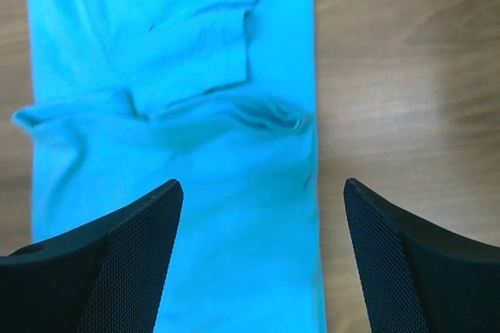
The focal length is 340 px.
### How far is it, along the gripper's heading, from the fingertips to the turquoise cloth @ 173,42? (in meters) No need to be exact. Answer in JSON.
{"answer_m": 0.13}

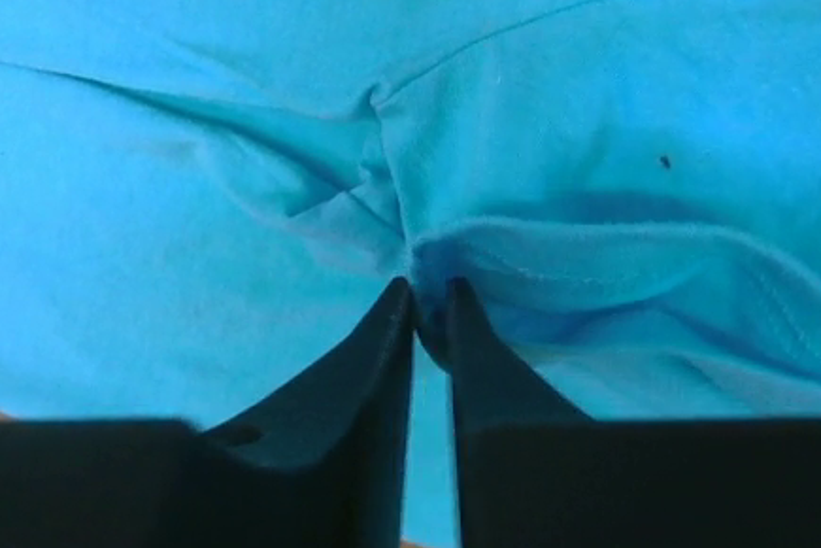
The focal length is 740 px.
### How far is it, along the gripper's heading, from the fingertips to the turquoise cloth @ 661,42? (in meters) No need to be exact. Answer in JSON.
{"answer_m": 0.04}

